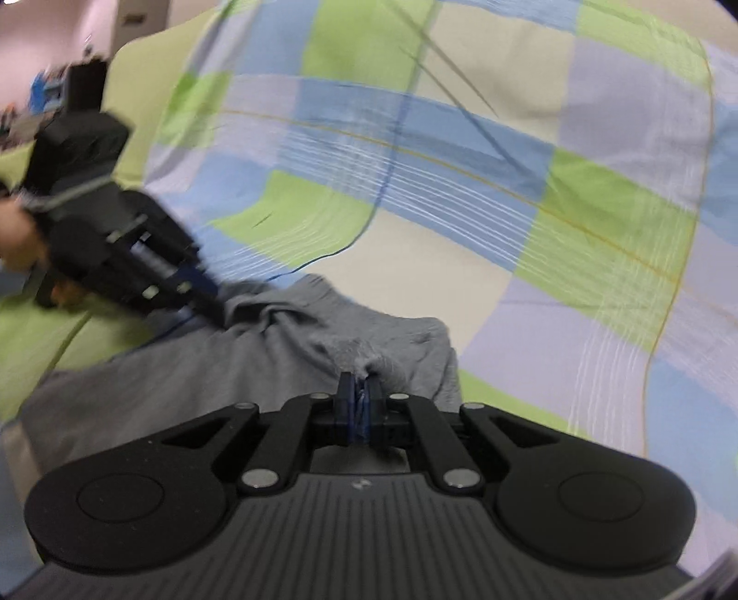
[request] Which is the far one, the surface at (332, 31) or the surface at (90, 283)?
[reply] the surface at (332, 31)
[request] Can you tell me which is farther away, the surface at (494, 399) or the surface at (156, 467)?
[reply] the surface at (494, 399)
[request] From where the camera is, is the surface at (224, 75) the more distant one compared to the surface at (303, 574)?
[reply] yes
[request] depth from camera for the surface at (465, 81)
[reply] 310 mm
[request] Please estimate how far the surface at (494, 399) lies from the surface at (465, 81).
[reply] 322 mm
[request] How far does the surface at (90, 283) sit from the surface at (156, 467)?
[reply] 178 mm
